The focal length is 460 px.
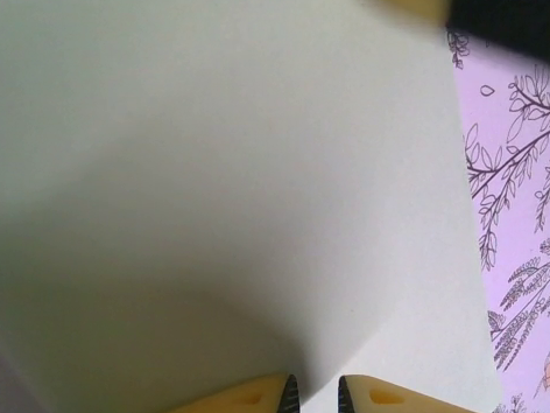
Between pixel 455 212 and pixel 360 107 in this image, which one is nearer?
pixel 360 107

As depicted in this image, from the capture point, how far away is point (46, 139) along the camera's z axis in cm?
6.0

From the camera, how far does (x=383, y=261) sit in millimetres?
100

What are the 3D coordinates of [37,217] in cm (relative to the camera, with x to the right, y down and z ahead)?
(-3.1, 0.2, 6.1)

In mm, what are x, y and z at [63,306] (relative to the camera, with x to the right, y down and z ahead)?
(-30, 14, 65)

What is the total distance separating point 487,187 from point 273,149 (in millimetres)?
68

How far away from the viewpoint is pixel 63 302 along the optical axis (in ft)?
0.214

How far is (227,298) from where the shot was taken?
8.0 cm

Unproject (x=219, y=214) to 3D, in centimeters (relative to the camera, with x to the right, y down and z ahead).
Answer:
(-0.9, 0.1, 7.5)

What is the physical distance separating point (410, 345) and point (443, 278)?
0.064 ft

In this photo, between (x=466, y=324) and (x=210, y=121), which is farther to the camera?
(x=466, y=324)

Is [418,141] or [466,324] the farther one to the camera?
[466,324]

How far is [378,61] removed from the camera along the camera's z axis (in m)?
0.087

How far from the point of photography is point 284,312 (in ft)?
0.287

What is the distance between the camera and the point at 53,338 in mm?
65

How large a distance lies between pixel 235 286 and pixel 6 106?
4.3 cm

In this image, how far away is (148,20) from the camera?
0.209 feet

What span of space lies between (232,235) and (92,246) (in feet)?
0.072

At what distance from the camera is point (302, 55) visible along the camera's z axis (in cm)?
7.7

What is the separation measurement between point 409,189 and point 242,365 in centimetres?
5.1

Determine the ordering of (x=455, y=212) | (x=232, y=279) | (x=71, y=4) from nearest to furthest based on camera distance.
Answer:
(x=71, y=4)
(x=232, y=279)
(x=455, y=212)

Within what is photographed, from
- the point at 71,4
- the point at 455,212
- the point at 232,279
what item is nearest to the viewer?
the point at 71,4
